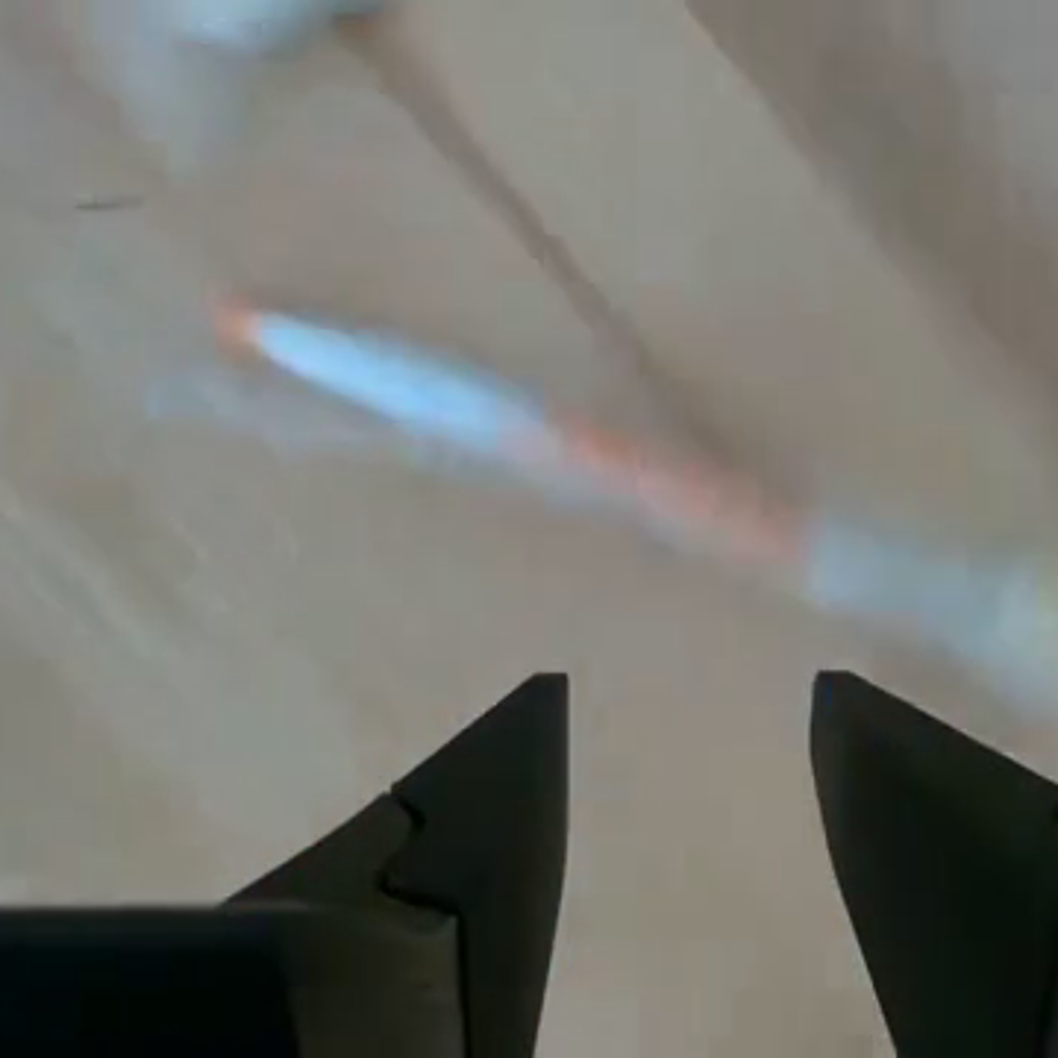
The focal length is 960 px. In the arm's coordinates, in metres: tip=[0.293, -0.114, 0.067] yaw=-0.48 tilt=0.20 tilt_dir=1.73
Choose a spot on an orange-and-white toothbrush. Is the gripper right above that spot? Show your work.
Orange-and-white toothbrush: pixel (621, 483)
Going straight down, the gripper lands at: (699, 568)
Gap right in the image: about -0.014 m
Gap up in the image: about 0.016 m
Image right, in the arm's axes = (cos(yaw), sin(yaw)) = (cos(-0.48), sin(-0.48)) = (0.887, -0.462)
Image up, in the arm's axes = (-sin(yaw), cos(yaw)) = (0.462, 0.887)
Move = gap right * image right + gap up * image up = -0.014 * (0.887, -0.462) + 0.016 * (0.462, 0.887) = (-0.005, 0.021) m
Target = tip + move = (0.293, -0.114) + (-0.005, 0.021) = (0.288, -0.093) m
Length of the move = sqrt((-0.005)^2 + 0.021^2) = 0.022 m
Lined up (within 0.02 m)? 0.022 >= 0.02, so no
